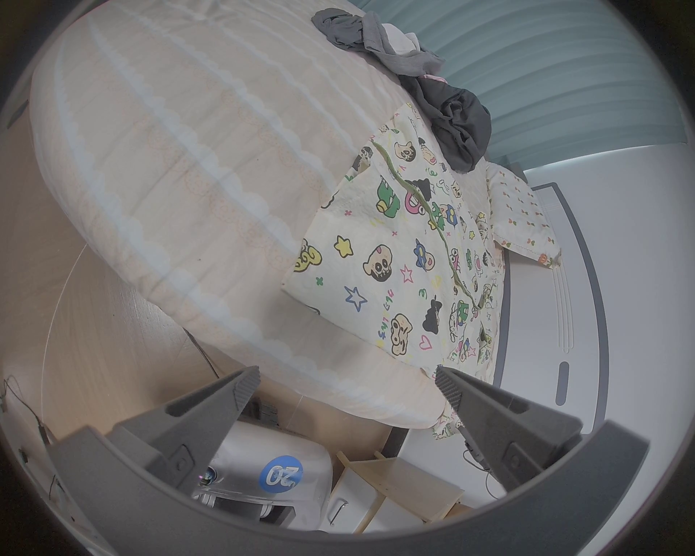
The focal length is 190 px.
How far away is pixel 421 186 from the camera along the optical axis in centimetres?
25.9

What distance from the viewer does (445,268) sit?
0.30 m

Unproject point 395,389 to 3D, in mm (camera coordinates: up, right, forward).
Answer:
(-142, 61, 214)

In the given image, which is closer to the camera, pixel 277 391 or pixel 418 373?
pixel 418 373

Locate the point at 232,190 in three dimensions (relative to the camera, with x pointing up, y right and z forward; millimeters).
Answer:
(67, -88, 122)

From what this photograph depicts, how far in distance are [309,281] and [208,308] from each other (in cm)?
8.1

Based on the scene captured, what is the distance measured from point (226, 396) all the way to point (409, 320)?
208 mm

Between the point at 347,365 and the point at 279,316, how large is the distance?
0.08 m

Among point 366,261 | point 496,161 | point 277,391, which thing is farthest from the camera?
point 496,161

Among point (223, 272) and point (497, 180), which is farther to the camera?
point (497, 180)

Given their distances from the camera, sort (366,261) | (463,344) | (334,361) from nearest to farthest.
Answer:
(334,361) → (366,261) → (463,344)

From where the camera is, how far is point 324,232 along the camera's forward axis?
0.17m

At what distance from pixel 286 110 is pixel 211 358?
0.59 m

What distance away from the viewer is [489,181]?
2.617ft

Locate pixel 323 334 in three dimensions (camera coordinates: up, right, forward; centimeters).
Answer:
(-4.9, -2.1, 16.0)

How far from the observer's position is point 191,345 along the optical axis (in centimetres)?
41.1

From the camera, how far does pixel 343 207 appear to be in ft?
0.57

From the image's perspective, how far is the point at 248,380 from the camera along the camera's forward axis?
0.260 feet

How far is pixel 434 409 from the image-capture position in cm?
27.0

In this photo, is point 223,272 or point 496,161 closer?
point 223,272

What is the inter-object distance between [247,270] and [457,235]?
0.37 metres

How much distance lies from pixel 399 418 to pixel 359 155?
0.37 m

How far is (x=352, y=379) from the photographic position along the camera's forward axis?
0.18 meters
